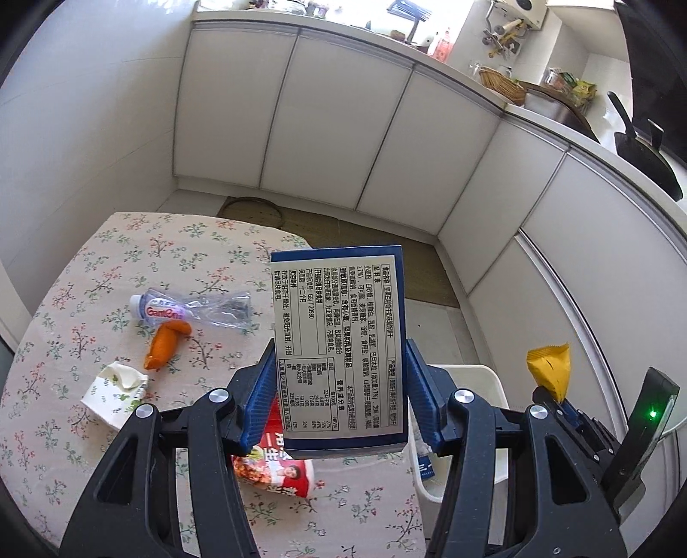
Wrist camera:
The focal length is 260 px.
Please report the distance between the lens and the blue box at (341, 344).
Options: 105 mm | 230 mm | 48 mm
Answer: 105 mm
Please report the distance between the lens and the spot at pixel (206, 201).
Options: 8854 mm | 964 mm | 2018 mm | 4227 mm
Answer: 964 mm
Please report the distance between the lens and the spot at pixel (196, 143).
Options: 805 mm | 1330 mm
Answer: 805 mm
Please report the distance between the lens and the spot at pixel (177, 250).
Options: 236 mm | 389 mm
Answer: 389 mm
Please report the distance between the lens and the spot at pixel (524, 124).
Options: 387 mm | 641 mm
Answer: 641 mm
